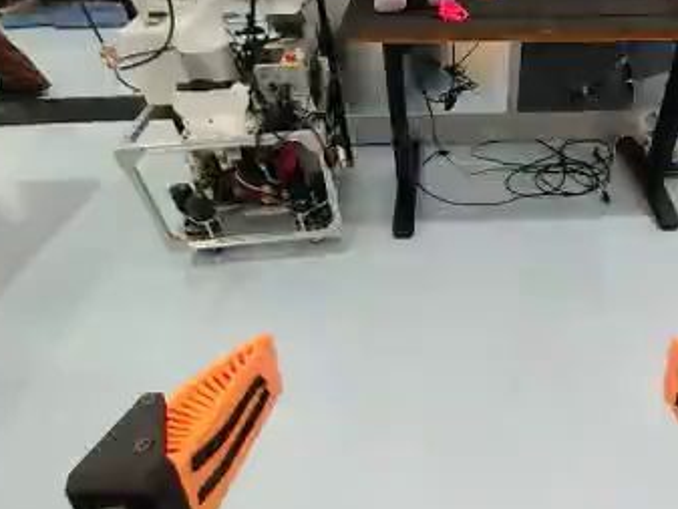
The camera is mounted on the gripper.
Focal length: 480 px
(1) Judging from the image, how far is the spot at <214, 41> from the dark-topped table at <596, 5>? Give it in centimetres.
Solution: 99 centimeters
(2) Depth reading at the spot at <121, 198>? Give it in centimetres.
Solution: 196 centimeters
(3) Need depth of the dark-topped table at <596, 5> from the camera. Give it in centimetres.
Solution: 116 centimeters
(4) Along the viewing direction, how far away is the spot at <75, 163>? Give it in centimetres.
Solution: 220 centimeters
(5) the camera and the spot at <377, 288> less than 300 centimeters apart? True or false?
Solution: true
(6) If I'm looking through this camera, how far away is the spot at <552, 174>? Give it in centimetres.
Solution: 169 centimeters
(7) Between the spot at <473, 357> and the spot at <117, 186>, how much farther out is the latter? Give it in centimetres.
Solution: 87 centimeters
